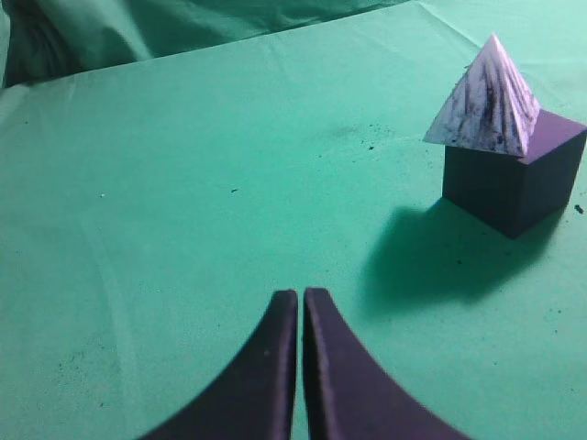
depth of the cube
Don't guess: give "can't see it" if it isn't shown.
Around 27.6 cm.
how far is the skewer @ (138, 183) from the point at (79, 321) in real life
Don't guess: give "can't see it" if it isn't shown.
can't see it
i need the depth for the green worktop @ (203, 203)
Don't guess: give "can't see it" if it isn't shown.
39.3 cm from the camera.
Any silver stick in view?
No
Farther one, the point at (399, 160) or the point at (10, 371)?
Probably the point at (399, 160).
